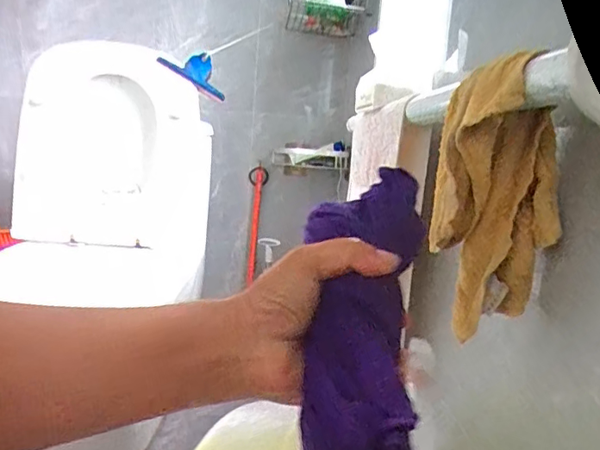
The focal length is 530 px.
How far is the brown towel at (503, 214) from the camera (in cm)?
42.3
